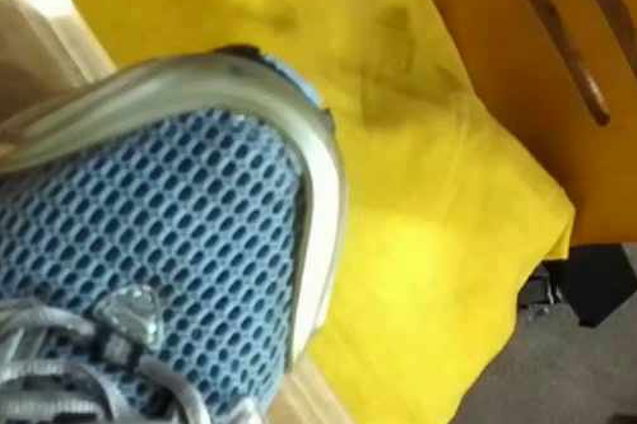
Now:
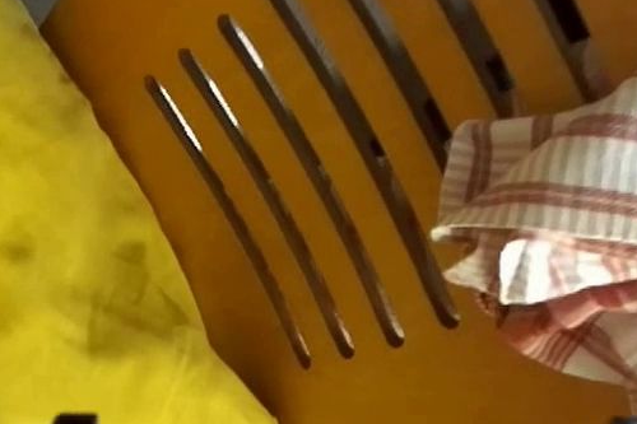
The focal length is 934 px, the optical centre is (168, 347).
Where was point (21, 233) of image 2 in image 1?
[282, 3]
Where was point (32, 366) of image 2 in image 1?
hidden
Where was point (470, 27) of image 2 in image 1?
out of view
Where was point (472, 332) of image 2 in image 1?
out of view
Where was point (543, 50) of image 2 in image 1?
out of view
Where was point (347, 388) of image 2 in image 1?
out of view
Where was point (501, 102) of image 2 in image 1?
out of view
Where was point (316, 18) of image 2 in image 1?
out of view
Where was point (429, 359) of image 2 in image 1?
out of view
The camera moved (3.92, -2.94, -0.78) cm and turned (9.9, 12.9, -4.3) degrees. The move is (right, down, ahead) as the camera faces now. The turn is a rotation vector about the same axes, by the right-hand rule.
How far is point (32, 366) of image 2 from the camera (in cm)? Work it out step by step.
Match in image 1: hidden, so can't triangulate
Estimated depth ≈ 50.1 cm
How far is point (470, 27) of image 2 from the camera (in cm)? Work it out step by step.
Match in image 1: out of view, so can't triangulate
Estimated depth ≈ 42.0 cm
